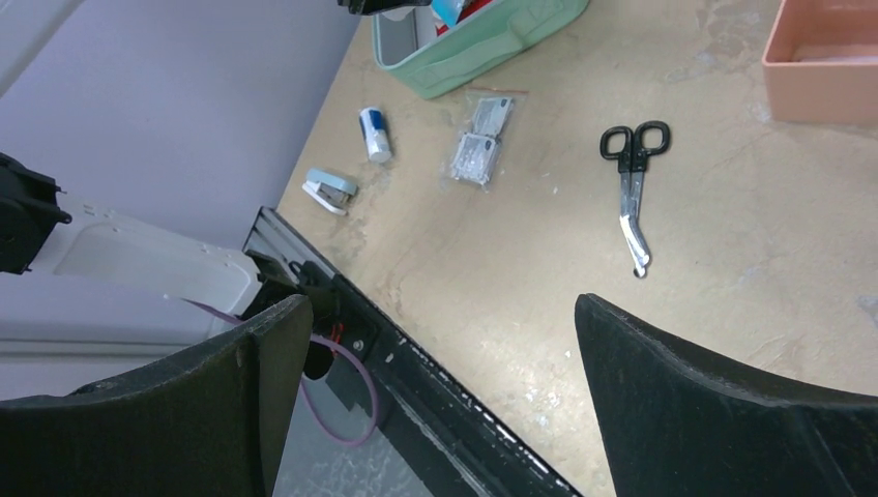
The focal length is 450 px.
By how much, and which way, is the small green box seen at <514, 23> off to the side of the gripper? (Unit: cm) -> 7.1 cm right
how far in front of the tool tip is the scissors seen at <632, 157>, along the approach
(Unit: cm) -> ~25.0 cm
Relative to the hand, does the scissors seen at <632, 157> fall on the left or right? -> Right
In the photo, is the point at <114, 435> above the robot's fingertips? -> No
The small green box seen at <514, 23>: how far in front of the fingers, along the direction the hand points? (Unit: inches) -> ~15.7 in
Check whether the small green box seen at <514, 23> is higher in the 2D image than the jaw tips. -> Yes
